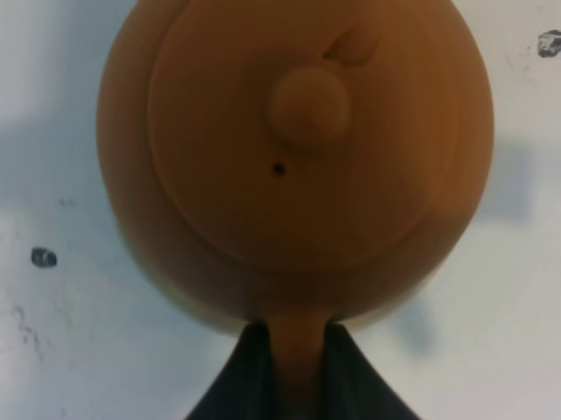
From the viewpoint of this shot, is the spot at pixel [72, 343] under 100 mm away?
No.
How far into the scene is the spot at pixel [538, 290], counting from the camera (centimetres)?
16.8 cm.
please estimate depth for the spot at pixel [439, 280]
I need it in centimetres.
17.0 cm.
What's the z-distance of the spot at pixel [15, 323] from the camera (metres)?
0.176 m.
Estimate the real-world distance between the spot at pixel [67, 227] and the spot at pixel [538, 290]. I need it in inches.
5.9 in.
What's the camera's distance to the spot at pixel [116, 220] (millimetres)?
167 mm.
